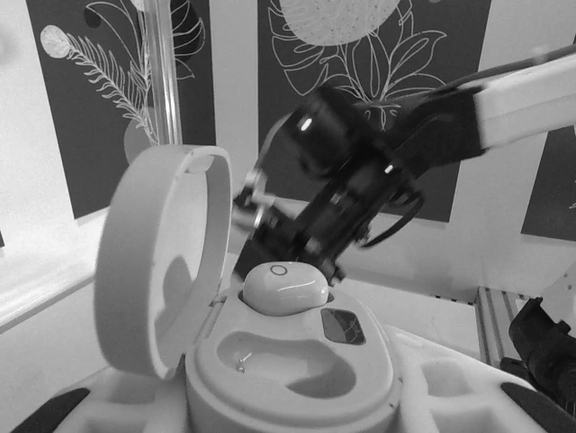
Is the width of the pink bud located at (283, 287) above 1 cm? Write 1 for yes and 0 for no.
1
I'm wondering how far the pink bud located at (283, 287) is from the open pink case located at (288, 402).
It's about 3.0 cm.
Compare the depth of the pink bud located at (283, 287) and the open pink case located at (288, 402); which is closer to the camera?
Closer: the open pink case
